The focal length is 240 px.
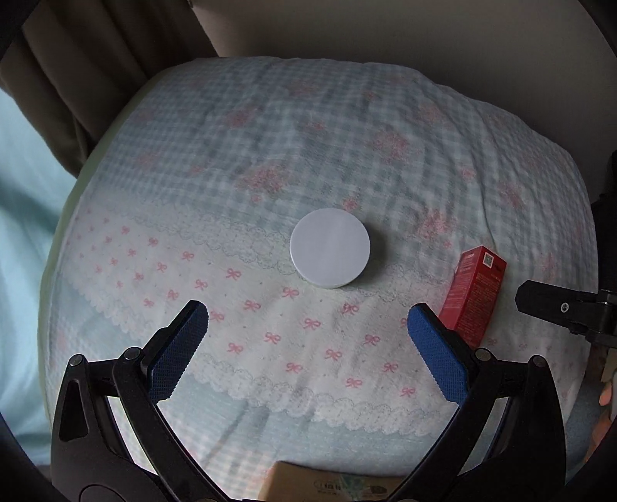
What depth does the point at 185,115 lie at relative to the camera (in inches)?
11.90

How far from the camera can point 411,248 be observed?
0.745 feet

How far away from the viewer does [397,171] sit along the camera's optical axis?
0.250 metres

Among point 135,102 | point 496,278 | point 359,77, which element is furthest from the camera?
point 135,102

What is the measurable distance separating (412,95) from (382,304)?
299 mm

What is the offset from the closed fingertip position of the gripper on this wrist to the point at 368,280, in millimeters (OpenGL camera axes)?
(57, -5, -91)

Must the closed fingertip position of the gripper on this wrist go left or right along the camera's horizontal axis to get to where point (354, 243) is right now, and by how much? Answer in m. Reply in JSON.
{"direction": "right", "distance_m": 0.038}

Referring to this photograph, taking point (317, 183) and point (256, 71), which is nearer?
point (317, 183)

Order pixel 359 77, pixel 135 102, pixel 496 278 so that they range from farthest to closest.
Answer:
pixel 135 102, pixel 359 77, pixel 496 278

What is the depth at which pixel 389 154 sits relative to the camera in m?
0.256

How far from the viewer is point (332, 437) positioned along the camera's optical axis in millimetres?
177

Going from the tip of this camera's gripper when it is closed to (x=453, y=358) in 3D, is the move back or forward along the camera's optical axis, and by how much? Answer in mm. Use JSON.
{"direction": "back", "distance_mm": 65}

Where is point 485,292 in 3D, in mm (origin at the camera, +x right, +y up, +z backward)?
(168, -50, -176)

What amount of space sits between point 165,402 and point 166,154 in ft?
1.078

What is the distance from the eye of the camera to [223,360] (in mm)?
205

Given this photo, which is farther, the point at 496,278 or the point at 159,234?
the point at 159,234

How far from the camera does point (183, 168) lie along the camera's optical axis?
27.0 cm

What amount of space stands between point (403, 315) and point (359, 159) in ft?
0.573

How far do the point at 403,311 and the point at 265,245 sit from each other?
6.00 inches

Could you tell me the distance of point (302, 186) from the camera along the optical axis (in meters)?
0.250

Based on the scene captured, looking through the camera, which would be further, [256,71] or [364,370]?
[256,71]

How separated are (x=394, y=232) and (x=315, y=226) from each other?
0.288ft

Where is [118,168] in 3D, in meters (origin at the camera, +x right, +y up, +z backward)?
(-0.313, 0.116, -0.284)

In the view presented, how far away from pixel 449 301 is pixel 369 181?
153 mm

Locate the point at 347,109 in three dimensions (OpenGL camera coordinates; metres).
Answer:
(0.051, 0.172, -0.279)

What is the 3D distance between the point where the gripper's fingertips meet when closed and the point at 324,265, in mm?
63

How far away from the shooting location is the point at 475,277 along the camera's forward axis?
18.1 cm
